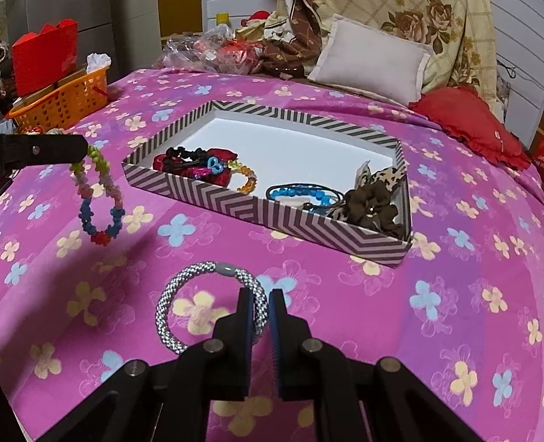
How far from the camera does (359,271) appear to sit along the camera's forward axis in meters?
0.217

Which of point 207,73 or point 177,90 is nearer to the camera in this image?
point 177,90

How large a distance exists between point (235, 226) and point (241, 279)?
0.122 m

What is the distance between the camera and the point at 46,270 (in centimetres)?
18.7

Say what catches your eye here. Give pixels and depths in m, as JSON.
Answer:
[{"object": "orange basket", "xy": [65, 103], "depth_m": 0.430}, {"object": "bedspread", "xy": [453, 278], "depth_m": 0.211}]

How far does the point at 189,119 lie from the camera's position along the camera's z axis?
14.51 inches

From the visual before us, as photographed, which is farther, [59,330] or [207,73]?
[207,73]

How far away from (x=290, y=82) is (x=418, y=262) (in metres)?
0.629

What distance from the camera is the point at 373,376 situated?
6.3 cm

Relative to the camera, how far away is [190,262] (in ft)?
0.702

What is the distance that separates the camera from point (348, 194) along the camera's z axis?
0.751 ft

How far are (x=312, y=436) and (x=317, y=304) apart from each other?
10.4 cm

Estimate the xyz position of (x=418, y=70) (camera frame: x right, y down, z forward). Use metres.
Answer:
(0.559, -0.567, 0.706)

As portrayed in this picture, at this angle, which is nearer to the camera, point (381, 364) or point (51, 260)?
point (381, 364)

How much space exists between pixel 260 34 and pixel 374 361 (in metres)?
1.152

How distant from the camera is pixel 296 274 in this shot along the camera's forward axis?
212mm

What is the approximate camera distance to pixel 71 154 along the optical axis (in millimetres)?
114

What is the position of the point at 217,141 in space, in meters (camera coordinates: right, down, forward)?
(-0.083, -0.123, 0.369)
